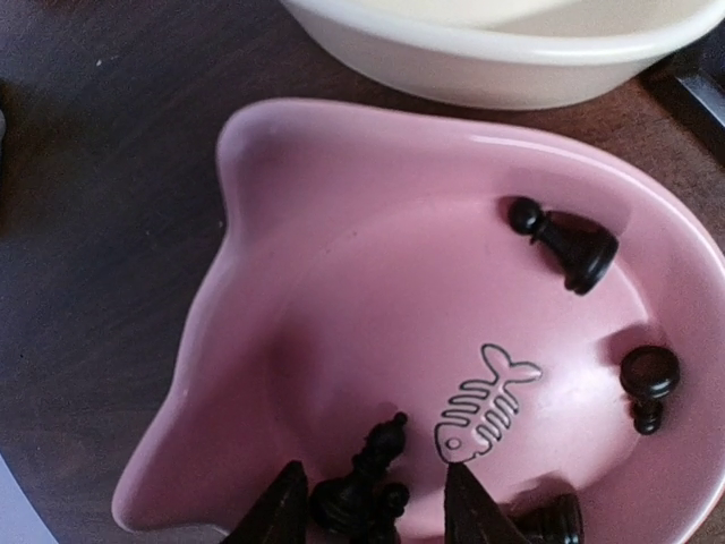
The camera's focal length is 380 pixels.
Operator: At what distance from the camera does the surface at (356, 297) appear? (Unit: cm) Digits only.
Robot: 9.2
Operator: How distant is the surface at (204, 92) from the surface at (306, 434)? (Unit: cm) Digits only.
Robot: 10.5
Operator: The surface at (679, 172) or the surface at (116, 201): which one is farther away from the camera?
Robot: surface at (116, 201)
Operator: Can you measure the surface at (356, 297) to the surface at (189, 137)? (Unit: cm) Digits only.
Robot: 7.2
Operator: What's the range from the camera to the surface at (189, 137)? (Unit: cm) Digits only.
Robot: 10.2
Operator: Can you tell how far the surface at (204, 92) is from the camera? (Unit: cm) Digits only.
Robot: 9.9
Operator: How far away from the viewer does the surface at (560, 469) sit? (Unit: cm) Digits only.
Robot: 9.1
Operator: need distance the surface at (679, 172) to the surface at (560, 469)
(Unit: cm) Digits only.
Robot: 9.0
